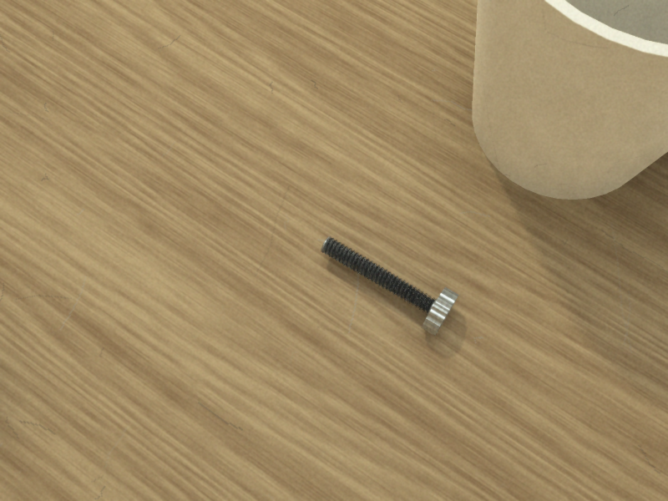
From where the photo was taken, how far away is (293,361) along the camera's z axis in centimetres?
23.5

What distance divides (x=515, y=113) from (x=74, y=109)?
150 mm

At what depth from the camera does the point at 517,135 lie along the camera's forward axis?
0.739 feet

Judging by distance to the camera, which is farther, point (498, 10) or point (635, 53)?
point (498, 10)

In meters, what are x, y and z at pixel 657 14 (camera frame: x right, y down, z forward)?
(0.103, -0.075, 0.245)

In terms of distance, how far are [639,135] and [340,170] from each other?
3.82 inches

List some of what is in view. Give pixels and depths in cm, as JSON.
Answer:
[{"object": "bolt", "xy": [394, 284], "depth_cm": 23.4}]

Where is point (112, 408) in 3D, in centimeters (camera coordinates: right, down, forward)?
(-6.6, 4.7, 23.0)

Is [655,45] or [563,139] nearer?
[655,45]

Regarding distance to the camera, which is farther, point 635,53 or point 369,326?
point 369,326

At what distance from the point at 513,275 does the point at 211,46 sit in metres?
0.133

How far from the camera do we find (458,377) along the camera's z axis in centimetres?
23.3

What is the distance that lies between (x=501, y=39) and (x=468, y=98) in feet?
0.240

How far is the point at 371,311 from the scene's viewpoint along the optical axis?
24.0 cm

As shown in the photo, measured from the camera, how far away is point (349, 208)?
0.829 ft

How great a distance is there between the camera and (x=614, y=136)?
19.9 cm

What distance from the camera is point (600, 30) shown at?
0.526 feet

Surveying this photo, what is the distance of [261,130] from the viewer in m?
0.263
